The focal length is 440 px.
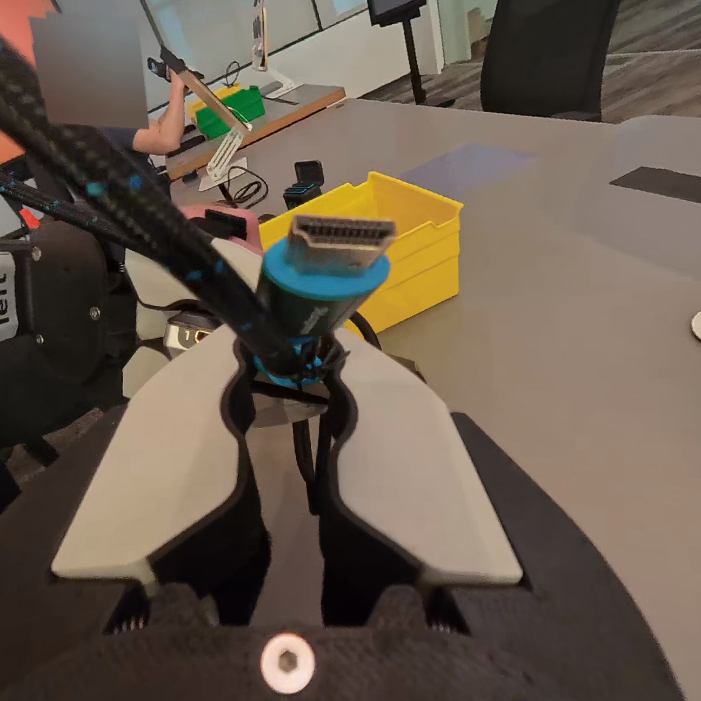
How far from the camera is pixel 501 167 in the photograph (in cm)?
75.7

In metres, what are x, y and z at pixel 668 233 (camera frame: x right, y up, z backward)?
(0.310, 0.116, -0.497)

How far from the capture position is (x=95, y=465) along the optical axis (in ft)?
0.233

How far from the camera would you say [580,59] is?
3.591 ft

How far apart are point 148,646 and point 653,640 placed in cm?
6.3

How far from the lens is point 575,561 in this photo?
0.069 m

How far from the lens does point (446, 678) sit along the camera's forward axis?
4.9cm

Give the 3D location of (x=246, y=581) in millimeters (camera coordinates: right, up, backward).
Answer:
(-78, -167, -299)

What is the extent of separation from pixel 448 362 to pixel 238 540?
1.240 ft

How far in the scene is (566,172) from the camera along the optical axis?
67.0 centimetres

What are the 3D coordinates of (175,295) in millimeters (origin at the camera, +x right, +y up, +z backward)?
(-69, 21, -160)

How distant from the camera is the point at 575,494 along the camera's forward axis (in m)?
0.304

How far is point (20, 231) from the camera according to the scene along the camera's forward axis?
315.4cm

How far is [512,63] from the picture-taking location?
4.254ft
